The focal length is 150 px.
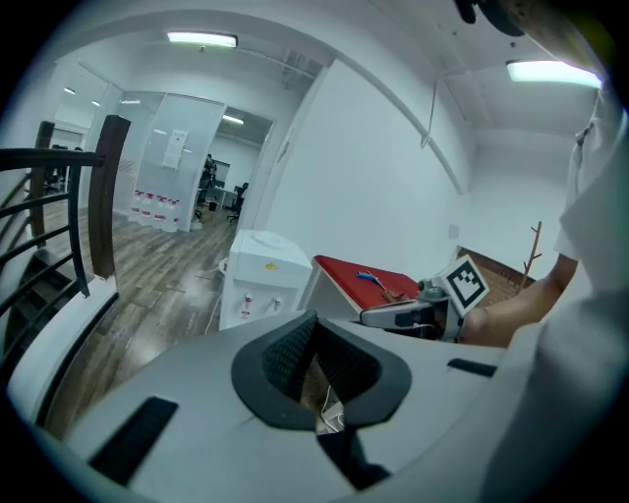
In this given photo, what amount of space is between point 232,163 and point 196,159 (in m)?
2.199

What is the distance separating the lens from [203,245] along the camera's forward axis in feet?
6.831

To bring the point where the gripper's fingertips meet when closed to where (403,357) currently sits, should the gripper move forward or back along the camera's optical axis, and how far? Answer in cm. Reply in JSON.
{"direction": "back", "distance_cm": 5.9}

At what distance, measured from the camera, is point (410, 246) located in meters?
1.401

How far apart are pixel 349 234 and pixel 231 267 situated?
0.840m

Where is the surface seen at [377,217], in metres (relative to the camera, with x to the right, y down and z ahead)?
(0.498, -0.255, 1.119)

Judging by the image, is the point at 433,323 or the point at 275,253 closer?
the point at 433,323

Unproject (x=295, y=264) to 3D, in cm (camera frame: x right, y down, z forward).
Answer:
(-7.1, 5.4, 51.7)

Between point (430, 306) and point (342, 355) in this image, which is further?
point (430, 306)

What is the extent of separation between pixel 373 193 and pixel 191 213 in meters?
2.892

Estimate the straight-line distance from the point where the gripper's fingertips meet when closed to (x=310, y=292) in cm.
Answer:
101.5

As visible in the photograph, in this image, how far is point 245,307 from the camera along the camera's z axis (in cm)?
54.6

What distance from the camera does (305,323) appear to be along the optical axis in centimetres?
9.0

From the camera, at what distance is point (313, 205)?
911 mm

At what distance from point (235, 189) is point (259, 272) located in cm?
468.6

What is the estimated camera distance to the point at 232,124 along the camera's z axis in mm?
3174

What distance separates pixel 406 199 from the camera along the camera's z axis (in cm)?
117.3

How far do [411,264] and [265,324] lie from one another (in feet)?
6.034

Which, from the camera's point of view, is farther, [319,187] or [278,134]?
[278,134]

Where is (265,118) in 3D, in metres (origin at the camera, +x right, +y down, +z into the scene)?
(-0.866, -2.300, 2.021)

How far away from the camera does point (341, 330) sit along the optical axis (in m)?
0.082

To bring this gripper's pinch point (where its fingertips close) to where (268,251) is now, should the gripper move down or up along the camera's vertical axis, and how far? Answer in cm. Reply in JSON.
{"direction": "up", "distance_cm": 4.8}

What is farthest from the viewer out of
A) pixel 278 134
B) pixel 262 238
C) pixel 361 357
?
pixel 278 134

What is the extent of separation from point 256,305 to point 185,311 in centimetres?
93.8

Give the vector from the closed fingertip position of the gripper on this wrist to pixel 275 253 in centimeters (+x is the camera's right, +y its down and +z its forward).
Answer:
(-14.7, -3.8, 39.8)

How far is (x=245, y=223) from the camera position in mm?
2531

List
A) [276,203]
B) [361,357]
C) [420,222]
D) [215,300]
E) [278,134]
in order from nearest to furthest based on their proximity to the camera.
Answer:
[361,357]
[276,203]
[215,300]
[420,222]
[278,134]
